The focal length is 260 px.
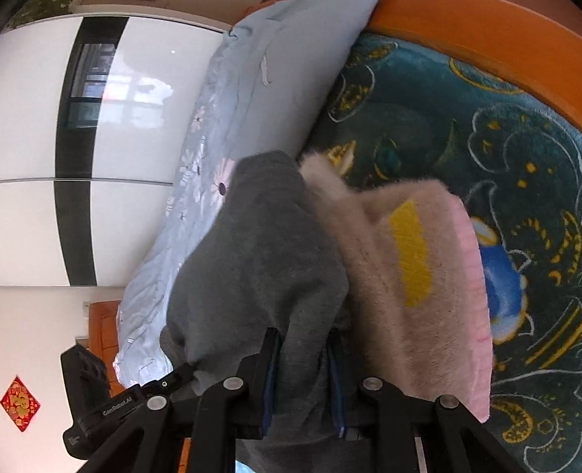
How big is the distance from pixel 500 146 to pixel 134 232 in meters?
1.887

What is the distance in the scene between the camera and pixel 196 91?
3.893 ft

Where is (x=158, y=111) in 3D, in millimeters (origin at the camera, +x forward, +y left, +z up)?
(1170, 738, 723)

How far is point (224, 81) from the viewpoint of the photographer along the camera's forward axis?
62.6cm

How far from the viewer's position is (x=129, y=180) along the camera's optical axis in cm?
132.5

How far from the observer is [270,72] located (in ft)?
1.197

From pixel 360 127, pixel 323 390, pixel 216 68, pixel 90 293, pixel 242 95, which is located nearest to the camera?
pixel 323 390

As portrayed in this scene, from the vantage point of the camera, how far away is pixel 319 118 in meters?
0.359

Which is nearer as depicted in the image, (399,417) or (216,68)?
(399,417)

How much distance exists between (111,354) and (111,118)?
4.852 ft

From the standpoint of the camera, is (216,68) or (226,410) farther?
(216,68)

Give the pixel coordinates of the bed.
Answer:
(543, 192)

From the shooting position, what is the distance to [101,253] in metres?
1.492

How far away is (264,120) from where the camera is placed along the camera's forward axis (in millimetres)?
389

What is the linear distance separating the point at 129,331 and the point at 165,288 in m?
0.395

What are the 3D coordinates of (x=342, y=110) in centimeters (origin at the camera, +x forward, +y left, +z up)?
(31.7, -7.0, 17.7)

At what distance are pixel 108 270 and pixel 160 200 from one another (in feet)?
2.459

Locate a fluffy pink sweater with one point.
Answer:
(411, 283)

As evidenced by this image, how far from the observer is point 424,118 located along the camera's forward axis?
0.714ft
